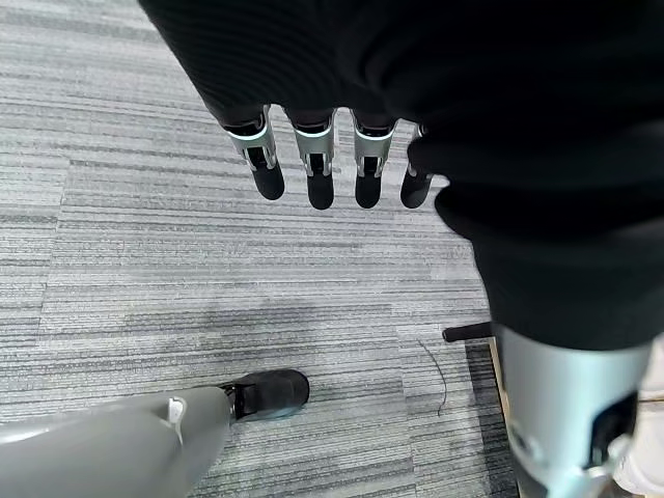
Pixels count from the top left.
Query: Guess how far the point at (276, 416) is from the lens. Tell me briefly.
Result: 19.5 in or so.
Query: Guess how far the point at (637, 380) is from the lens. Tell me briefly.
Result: 2.6 in or so.
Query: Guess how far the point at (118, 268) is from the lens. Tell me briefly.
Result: 19.9 in or so.
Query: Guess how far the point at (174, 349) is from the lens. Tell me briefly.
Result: 19.4 in or so.
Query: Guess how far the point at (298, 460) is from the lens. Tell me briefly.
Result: 19.4 in or so.
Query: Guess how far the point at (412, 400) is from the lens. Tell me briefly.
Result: 21.7 in or so.
